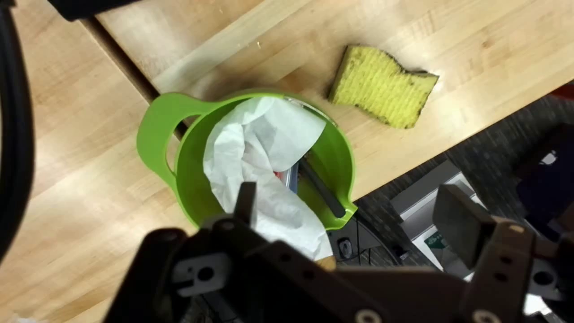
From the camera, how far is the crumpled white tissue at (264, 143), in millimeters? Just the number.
353
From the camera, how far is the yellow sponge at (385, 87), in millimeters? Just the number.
374
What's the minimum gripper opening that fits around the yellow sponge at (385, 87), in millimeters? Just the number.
67
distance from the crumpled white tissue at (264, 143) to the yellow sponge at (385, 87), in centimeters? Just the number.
15.2
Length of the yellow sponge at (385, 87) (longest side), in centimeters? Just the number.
11.3
